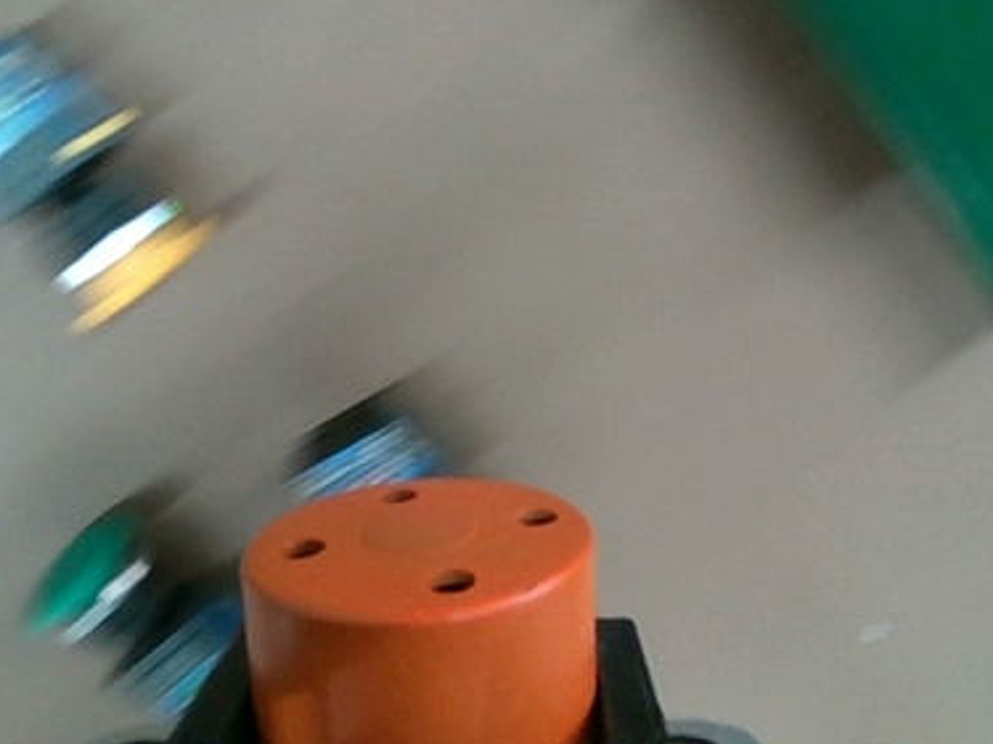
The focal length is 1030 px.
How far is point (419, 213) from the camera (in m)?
0.319
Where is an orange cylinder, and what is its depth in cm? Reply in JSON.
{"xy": [422, 615], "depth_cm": 11.2}
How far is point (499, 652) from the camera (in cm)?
11.4
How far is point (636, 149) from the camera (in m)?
0.319
